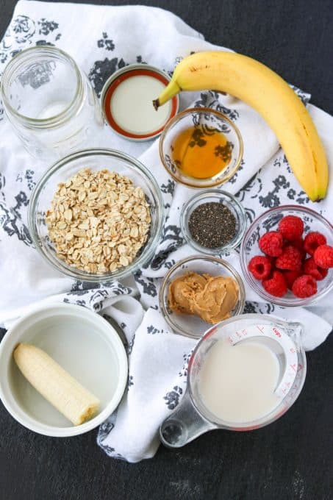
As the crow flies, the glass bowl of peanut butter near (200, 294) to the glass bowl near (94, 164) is one hundred seventy-four millimetres.
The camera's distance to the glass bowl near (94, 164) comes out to nine hundred twenty-five millimetres.
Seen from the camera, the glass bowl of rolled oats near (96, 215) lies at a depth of eight hundred ninety-eight millimetres.
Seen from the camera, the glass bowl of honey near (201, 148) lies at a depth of nine hundred forty-three millimetres.
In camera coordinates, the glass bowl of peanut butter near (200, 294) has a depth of eight hundred eighty-nine millimetres.
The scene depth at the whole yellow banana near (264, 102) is eight hundred ninety-five millimetres.
